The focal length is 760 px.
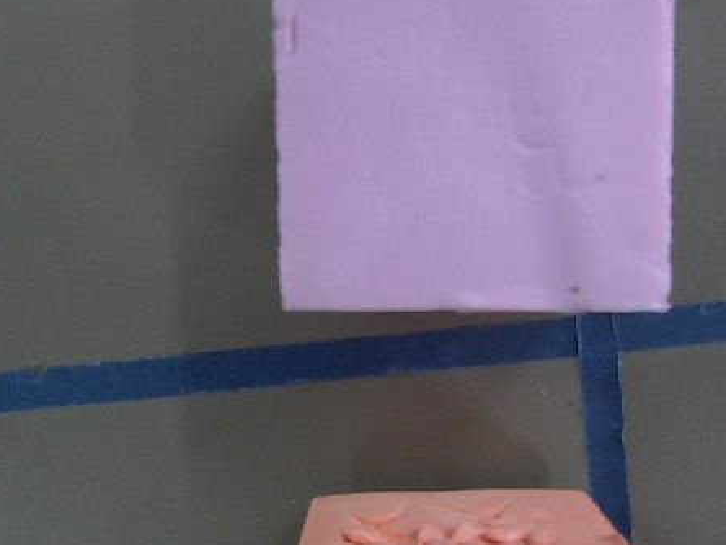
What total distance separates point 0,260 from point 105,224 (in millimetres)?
26

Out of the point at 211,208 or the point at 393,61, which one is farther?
the point at 211,208

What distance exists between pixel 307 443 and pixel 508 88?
0.10m

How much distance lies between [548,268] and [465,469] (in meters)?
0.08

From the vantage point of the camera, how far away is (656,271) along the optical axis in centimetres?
11.7

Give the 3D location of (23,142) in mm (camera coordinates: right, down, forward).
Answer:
(-77, -30, 179)

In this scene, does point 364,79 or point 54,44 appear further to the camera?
point 54,44

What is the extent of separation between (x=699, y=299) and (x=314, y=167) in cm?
10.7

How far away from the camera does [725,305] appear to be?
17.5cm

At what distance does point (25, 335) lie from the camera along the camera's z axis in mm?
182

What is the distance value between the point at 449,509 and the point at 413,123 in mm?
79

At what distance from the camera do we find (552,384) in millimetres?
178

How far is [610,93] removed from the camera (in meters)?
0.12

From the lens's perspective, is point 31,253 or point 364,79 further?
point 31,253

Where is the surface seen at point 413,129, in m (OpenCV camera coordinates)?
(0.008, -0.022, 0.117)

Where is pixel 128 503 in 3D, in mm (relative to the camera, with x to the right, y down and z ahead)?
(-56, 55, 184)

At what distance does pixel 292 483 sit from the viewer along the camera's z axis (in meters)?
0.18

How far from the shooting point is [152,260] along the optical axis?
18.0 cm

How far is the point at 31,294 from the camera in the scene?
0.18m

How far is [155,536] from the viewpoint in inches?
7.25

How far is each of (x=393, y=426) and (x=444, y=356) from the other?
21 mm
